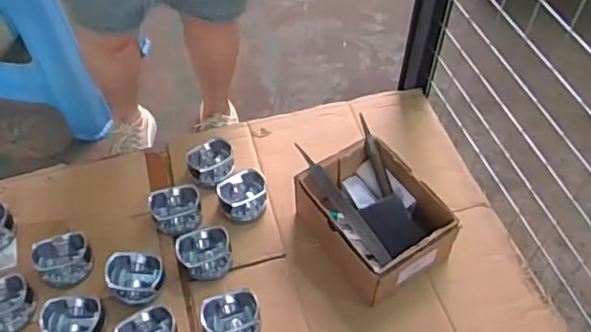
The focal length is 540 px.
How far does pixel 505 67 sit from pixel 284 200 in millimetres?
379

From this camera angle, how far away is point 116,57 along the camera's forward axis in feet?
3.109

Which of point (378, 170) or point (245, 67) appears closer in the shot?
point (378, 170)

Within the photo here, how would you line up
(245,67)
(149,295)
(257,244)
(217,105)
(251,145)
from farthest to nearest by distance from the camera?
(245,67) > (217,105) > (251,145) > (257,244) > (149,295)

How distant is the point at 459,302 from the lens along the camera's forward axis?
748 millimetres

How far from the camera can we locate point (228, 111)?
3.846ft

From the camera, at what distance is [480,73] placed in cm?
81.2

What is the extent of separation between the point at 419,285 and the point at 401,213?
105 mm

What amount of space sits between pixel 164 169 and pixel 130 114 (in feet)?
0.754

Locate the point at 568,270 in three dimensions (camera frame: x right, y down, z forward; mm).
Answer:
(359, 137, 716)

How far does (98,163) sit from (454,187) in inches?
23.55

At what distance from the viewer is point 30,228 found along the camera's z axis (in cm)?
84.6

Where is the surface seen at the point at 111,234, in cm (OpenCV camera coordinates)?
(-28.6, 10.6, 84.2)

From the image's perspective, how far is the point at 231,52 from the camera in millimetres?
1025

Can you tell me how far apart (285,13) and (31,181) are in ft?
2.768

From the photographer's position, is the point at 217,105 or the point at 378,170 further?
the point at 217,105

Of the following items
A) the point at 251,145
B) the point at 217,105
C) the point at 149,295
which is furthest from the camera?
the point at 217,105

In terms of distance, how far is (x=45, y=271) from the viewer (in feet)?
2.515

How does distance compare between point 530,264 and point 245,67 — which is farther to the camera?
point 245,67

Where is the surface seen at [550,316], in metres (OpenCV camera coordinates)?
(0.344, 0.203, 0.732)

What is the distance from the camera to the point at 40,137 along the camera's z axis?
1237 mm

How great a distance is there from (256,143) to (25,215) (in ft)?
1.268

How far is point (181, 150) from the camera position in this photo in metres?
0.941
